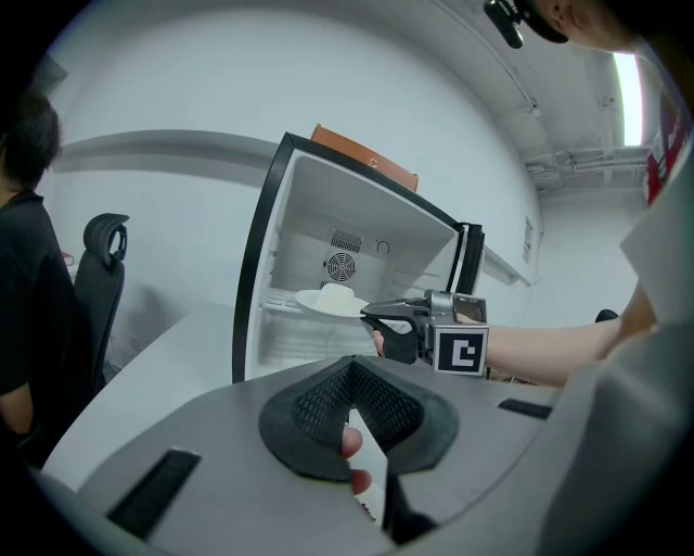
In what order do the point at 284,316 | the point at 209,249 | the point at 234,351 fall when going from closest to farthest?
1. the point at 234,351
2. the point at 284,316
3. the point at 209,249

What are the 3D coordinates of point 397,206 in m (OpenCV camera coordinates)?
(0.096, -0.136, 0.301)

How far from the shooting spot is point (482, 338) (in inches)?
5.13

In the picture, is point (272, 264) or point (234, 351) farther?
point (272, 264)

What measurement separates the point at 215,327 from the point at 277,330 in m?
0.288

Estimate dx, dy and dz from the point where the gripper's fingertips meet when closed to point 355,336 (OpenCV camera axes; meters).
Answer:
(0.014, 0.147, 0.416)

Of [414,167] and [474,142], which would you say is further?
[474,142]

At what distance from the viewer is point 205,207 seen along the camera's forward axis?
1.918 ft

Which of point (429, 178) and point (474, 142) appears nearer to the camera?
point (429, 178)

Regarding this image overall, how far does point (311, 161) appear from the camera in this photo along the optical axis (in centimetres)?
20.9

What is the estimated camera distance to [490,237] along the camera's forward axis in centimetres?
107.1

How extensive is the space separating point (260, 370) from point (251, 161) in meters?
0.860

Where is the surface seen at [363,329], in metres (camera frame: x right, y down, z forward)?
(0.052, 0.181, 0.536)

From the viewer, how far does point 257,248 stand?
20.0 centimetres

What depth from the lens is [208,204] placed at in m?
0.588

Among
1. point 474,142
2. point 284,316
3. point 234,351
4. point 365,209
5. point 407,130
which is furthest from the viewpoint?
point 474,142

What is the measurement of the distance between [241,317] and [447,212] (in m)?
1.087

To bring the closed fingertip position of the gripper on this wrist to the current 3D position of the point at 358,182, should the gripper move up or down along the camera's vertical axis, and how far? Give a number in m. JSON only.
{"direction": "up", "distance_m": 0.207}

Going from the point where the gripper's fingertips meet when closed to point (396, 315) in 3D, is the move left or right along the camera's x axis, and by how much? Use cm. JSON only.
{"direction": "right", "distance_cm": 6.3}

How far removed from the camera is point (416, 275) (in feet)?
1.403

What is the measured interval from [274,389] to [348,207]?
0.368m

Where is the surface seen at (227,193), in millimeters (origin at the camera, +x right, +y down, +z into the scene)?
(-561, -380, 610)

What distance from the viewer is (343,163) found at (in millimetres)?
221

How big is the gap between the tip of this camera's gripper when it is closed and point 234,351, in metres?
0.212

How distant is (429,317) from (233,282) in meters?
0.805

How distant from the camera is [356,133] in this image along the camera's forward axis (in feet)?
2.026

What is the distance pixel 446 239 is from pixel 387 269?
0.213 metres
